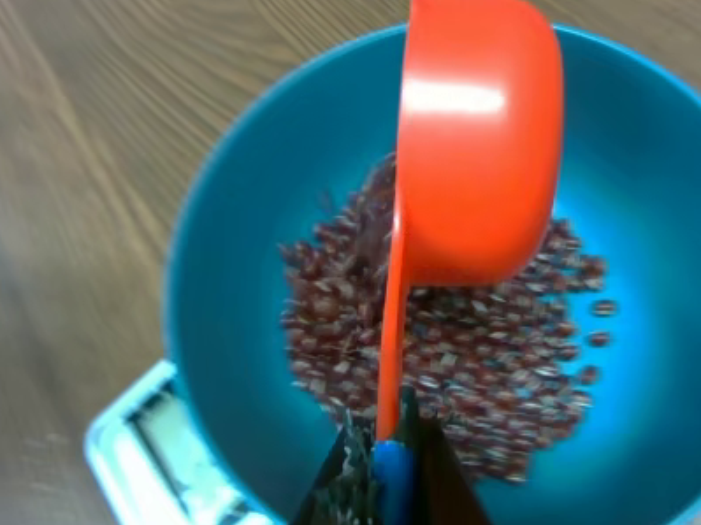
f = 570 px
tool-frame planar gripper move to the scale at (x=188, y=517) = 83 millimeters to the left / 112 millimeters down.
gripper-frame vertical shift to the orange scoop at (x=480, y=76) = 56 millimeters up.
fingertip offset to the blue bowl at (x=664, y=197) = 83 millimeters to the right / 7 millimeters up / 104 millimeters forward.
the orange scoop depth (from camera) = 102 millimeters.
